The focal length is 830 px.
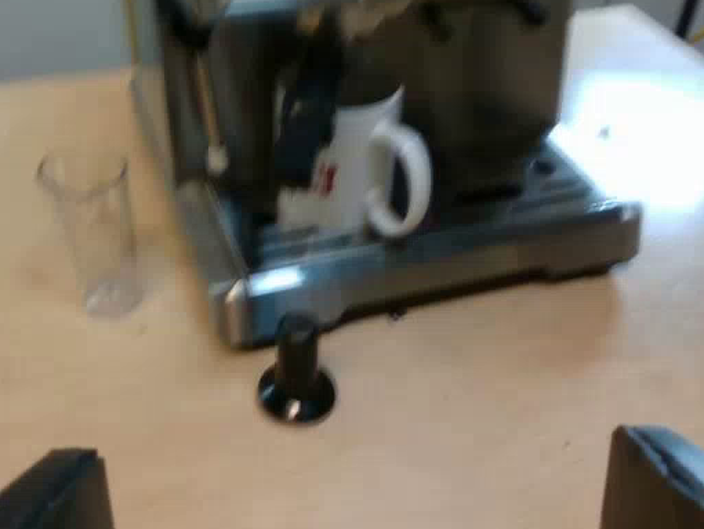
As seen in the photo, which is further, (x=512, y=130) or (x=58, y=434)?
(x=512, y=130)

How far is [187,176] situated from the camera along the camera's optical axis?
0.60m

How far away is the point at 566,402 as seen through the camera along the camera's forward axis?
1.776ft

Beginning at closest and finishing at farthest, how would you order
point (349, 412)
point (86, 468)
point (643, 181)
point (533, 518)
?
1. point (86, 468)
2. point (533, 518)
3. point (349, 412)
4. point (643, 181)

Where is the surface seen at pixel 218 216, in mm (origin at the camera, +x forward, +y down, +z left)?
(573, -33, 91)

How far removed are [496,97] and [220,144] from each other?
226mm

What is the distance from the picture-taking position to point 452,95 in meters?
0.64

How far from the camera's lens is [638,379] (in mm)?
561

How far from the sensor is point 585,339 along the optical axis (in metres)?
0.59

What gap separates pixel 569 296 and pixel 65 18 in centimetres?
79.4

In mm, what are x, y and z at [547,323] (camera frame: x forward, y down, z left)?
(596, 42, -138)

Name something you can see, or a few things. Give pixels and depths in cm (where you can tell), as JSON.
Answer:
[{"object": "black knob", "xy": [296, 370], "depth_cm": 49.0}, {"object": "white mug", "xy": [354, 167], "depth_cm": 53.3}, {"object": "clear measuring glass", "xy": [94, 236]}, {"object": "espresso machine", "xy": [457, 55], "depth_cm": 62.2}]

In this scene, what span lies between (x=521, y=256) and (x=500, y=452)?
15.1 cm

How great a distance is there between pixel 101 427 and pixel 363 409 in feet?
0.53

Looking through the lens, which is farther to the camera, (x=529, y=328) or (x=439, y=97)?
(x=439, y=97)

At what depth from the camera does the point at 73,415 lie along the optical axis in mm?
506

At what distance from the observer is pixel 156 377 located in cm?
53.2

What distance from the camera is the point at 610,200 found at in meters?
0.62
